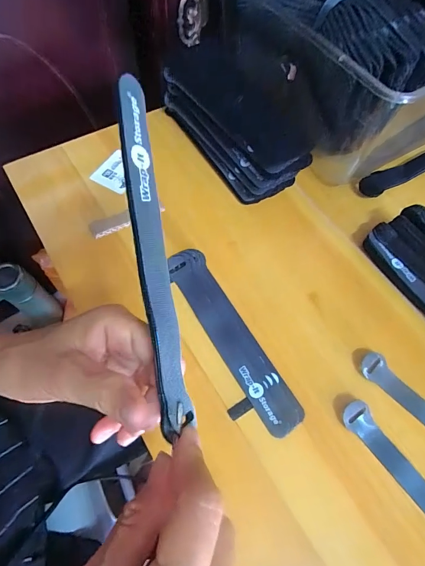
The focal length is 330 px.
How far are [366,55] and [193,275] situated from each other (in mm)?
275

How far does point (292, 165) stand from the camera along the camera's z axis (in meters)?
0.360

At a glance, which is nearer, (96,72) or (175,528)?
(175,528)

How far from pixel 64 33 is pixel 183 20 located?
0.555 ft

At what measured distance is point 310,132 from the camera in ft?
1.111

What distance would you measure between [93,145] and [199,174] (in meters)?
0.151

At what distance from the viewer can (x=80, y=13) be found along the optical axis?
45.1 cm

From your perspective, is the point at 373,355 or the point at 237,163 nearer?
the point at 373,355

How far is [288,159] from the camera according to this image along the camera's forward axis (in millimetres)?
353

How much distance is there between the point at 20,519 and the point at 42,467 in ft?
0.150

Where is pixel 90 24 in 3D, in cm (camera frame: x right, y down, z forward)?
(-17.1, -36.2, 46.9)

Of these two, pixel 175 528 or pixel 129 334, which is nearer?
pixel 175 528

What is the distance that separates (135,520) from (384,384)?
26.2cm

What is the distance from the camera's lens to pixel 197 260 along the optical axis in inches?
14.24

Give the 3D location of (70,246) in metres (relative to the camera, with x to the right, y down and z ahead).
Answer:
(-0.241, -0.061, 0.567)

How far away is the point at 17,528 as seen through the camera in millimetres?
289

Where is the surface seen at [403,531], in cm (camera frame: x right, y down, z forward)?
(15.5, 20.2, 27.2)

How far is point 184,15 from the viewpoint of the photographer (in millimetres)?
474

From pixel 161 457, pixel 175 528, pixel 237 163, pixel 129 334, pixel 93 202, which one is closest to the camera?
pixel 175 528

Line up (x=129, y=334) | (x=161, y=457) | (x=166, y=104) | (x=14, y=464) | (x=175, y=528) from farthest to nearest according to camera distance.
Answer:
(x=166, y=104), (x=14, y=464), (x=129, y=334), (x=161, y=457), (x=175, y=528)

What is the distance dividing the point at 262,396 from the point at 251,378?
18 millimetres

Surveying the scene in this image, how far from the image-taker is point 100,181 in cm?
41.5

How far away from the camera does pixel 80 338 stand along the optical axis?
192 mm
